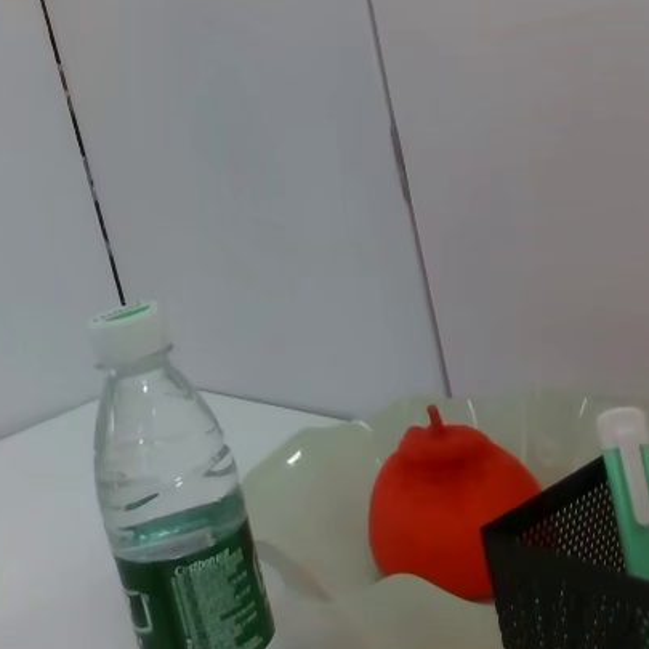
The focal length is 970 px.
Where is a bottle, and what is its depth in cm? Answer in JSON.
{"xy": [170, 497], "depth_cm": 38.8}
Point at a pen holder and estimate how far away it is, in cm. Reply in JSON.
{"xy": [569, 601], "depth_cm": 27.0}
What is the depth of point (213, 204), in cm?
78.3
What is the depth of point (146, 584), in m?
0.394
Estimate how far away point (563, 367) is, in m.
0.555
